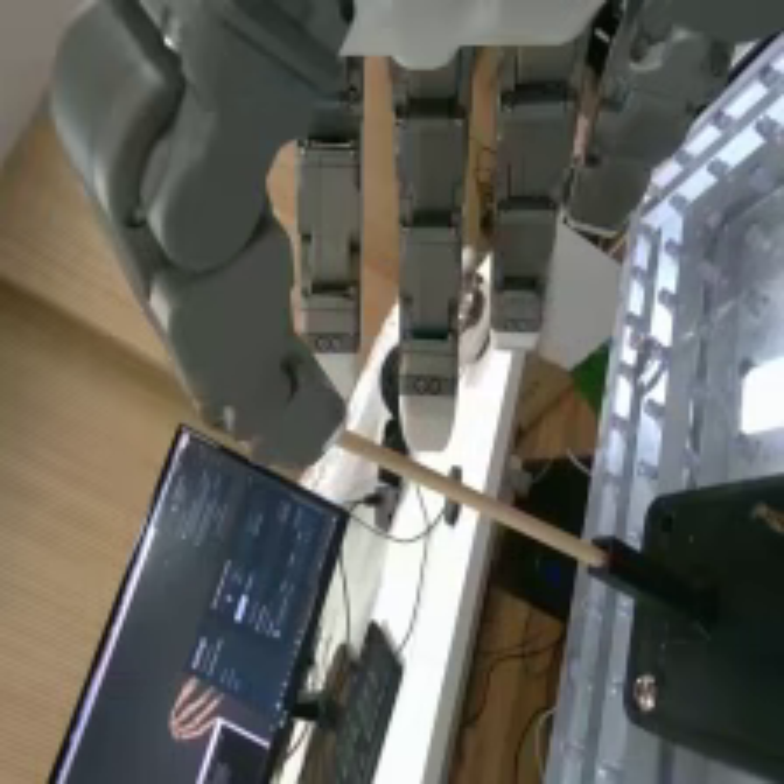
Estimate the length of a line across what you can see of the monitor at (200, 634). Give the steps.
Physical size ≈ 32.6 cm
Edge pixels: (118, 604), (305, 673)
Size in the image = sqrt((305 - 118)^2 + (673 - 604)^2) = 199 px
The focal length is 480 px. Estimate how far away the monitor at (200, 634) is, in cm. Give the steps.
Distance = focal length * physical size / size in the image = 480 * 32.6 / 199 = 78.6 cm
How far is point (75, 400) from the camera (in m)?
2.359
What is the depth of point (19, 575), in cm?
217.6
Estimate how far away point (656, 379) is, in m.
0.254
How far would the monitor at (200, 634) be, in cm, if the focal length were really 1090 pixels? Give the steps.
Distance = focal length * physical size / size in the image = 1090 * 32.6 / 199 = 178.6 cm
